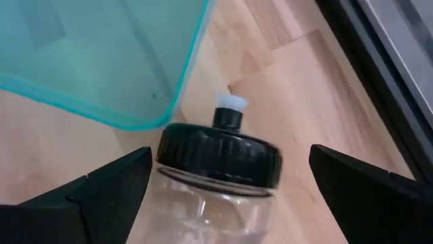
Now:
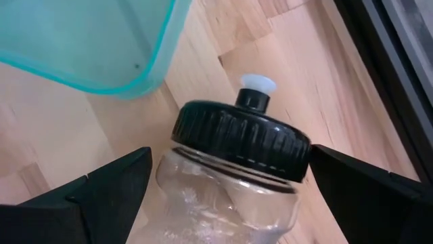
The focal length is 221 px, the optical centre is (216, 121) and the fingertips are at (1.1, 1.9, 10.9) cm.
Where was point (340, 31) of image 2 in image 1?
[340, 60]
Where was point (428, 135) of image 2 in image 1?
[427, 153]
